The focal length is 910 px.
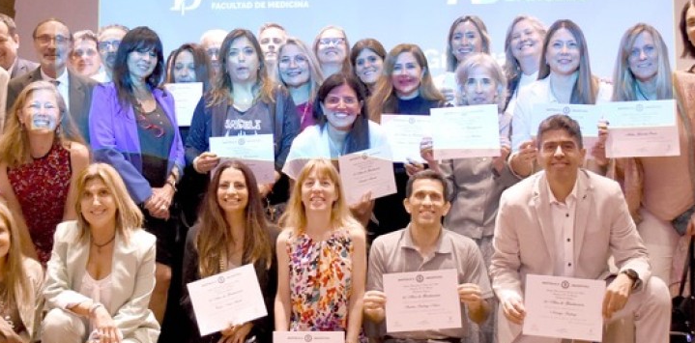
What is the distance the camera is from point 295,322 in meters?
4.31

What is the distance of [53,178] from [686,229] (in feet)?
10.1

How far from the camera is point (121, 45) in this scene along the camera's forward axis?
16.3 feet

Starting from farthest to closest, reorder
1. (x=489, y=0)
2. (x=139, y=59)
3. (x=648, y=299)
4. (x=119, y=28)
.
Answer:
(x=489, y=0) > (x=119, y=28) > (x=139, y=59) > (x=648, y=299)

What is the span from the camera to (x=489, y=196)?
4739 millimetres

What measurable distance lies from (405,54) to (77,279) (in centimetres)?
204

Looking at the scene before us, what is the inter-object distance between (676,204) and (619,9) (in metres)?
3.95

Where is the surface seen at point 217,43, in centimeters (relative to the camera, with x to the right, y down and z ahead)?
(-96, -94, 671)

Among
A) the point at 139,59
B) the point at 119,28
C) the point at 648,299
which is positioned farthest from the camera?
the point at 119,28

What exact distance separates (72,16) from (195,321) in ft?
15.7

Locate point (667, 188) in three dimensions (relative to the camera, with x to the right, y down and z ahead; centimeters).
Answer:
(150, 8, 428)

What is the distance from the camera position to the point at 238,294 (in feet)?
14.0

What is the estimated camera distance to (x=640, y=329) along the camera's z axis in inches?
158

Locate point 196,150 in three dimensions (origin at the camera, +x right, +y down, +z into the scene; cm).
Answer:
(-84, -12, 510)

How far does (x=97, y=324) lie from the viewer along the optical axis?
398cm

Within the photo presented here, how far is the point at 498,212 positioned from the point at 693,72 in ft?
4.58

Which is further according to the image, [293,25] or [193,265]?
[293,25]

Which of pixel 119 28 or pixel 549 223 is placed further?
pixel 119 28

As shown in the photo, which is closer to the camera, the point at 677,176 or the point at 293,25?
the point at 677,176

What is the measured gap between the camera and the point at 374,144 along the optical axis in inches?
186

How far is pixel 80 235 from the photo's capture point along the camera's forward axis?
4250 millimetres

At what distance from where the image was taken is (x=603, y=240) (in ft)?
13.3

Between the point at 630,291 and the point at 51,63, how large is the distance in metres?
3.88
